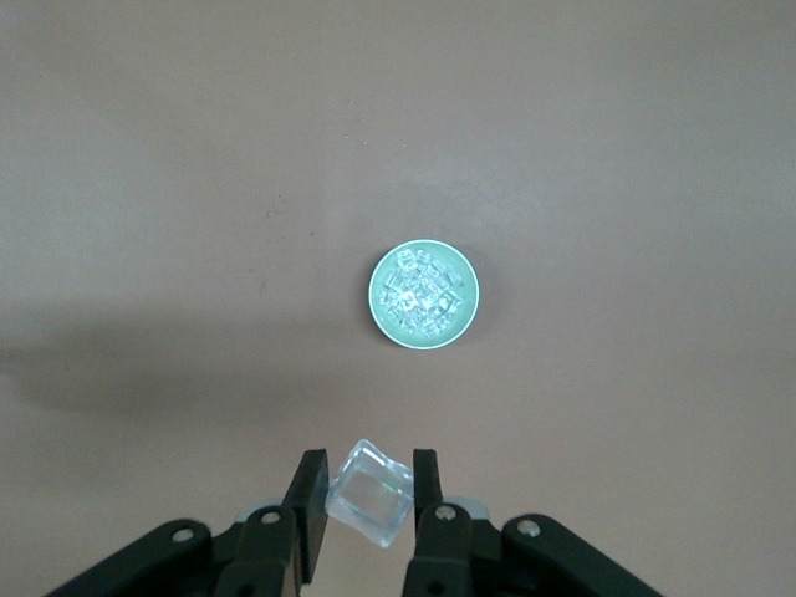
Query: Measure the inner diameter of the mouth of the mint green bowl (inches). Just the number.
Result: 5.0
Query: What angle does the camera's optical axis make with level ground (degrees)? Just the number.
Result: 84
